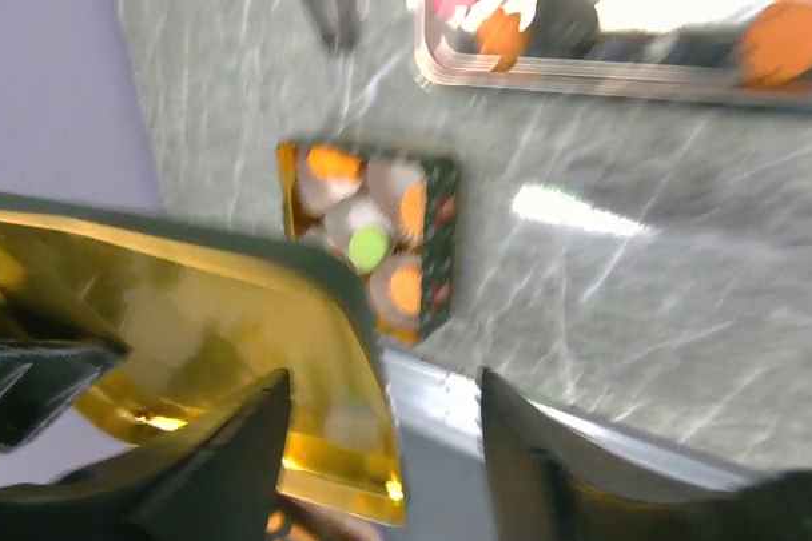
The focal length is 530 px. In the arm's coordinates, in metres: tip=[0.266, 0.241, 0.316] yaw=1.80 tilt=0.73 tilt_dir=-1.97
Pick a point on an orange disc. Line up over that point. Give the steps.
Orange disc: at (779, 46)
Spot straight below the gripper: (650, 185)
Offset right in the image ≈ 0.054 m
Offset up in the image ≈ 0.087 m
Image right, in the arm's axes = (cos(yaw), sin(yaw)) = (cos(1.80), sin(1.80)) = (-0.227, 0.974)
Image up, in the arm's axes = (-sin(yaw), cos(yaw)) = (-0.974, -0.227)
Move = offset right × image right + offset up × image up = 0.054 × (-0.227, 0.974) + 0.087 × (-0.974, -0.227) = (-0.097, 0.033) m
New position = tip + move = (0.266, 0.241) + (-0.097, 0.033) = (0.169, 0.274) m
Length of the move = √((-0.097)² + 0.033²) = 0.102 m
Lined up before the move (within 0.02 m)? 0.102 ≥ 0.02, so no
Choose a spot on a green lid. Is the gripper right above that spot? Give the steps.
Green lid: at (369, 241)
Spot straight below the gripper: (650, 185)
Offset right in the image ≈ -0.238 m
Offset up in the image ≈ -0.081 m
Image right, in the arm's axes = (cos(yaw), sin(yaw)) = (cos(1.80), sin(1.80)) = (-0.227, 0.974)
Image up, in the arm's axes = (-sin(yaw), cos(yaw)) = (-0.974, -0.227)
Move = offset right × image right + offset up × image up = -0.238 × (-0.227, 0.974) + (-0.081) × (-0.974, -0.227) = (0.133, -0.213) m
New position = tip + move = (0.266, 0.241) + (0.133, -0.213) = (0.399, 0.028) m
Length of the move = √(0.133² + (-0.213)²) = 0.251 m
Lined up (within 0.02 m)? 0.251 ≥ 0.02, so no
